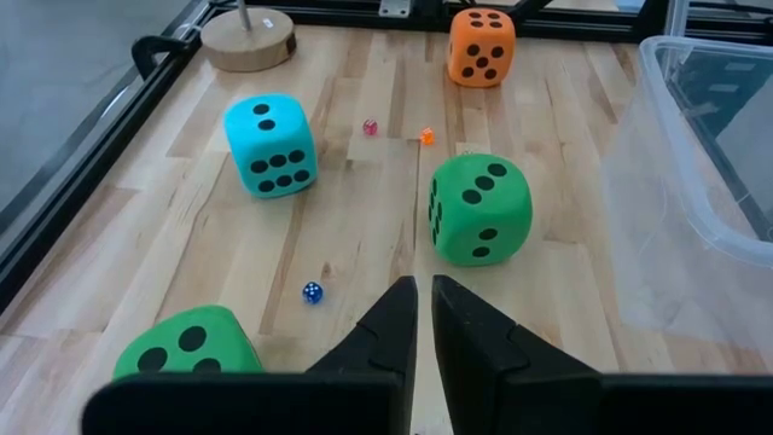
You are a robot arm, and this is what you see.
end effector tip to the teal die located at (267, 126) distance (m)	0.327
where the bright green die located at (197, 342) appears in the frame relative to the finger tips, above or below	below
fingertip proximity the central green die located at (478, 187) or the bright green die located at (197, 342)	bright green die
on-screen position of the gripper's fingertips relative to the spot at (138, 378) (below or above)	above
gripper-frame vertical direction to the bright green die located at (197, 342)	down
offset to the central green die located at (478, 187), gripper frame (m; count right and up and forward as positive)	(0.066, -0.034, 0.231)
